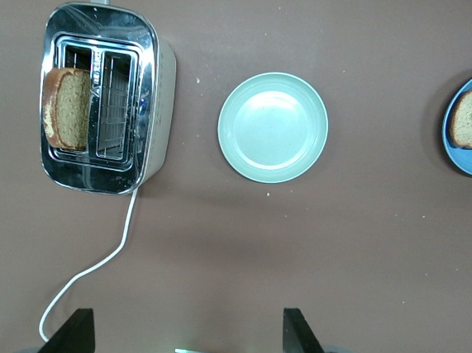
How far must the end effector move forward until its tips are level with the bread slice at pixel (67, 87)? Use metres. Leave out the unit.
0.253
what correction lines the end effector up with the bread slice at pixel (67, 87)? horizontal and vertical
Use metres. Leave out the unit. Count left and down as positive.
0.170, -0.176
